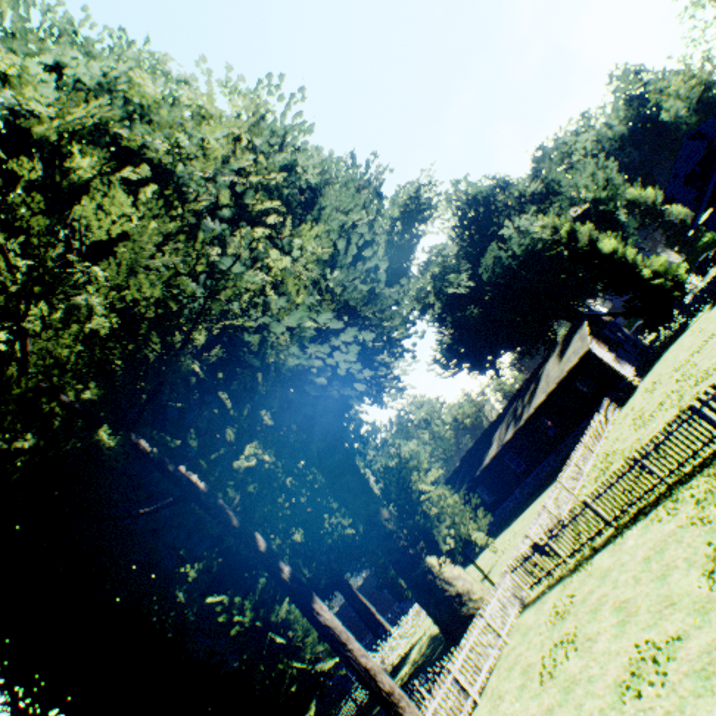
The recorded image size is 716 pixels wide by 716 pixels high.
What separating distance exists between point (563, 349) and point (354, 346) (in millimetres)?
29143

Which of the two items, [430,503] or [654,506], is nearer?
[654,506]

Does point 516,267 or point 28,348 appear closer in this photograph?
point 28,348

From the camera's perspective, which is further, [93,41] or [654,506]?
[93,41]

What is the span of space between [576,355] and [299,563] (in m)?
39.7

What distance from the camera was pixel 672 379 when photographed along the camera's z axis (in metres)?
26.4

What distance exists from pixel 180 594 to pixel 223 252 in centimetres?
5926

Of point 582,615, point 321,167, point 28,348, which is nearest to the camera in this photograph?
point 28,348

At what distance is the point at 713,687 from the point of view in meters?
7.34

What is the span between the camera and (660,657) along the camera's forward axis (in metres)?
9.00

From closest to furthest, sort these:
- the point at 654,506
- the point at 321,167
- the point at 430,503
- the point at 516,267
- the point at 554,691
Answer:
1. the point at 554,691
2. the point at 654,506
3. the point at 430,503
4. the point at 321,167
5. the point at 516,267

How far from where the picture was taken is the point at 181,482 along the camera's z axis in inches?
466

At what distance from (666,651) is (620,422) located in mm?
24462

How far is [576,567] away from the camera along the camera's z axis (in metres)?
16.9

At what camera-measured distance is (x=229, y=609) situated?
49160 millimetres

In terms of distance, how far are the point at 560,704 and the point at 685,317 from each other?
34.8 meters

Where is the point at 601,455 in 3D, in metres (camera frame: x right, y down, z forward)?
(14.05, 5.49, 27.31)

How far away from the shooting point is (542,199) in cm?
6070

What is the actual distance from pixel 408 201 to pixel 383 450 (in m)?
46.0

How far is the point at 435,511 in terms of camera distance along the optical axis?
876 inches

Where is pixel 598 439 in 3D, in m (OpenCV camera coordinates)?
(15.33, 5.04, 30.07)

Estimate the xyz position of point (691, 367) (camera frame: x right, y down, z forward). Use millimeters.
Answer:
(17417, 411, 24191)

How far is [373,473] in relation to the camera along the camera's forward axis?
7349 cm
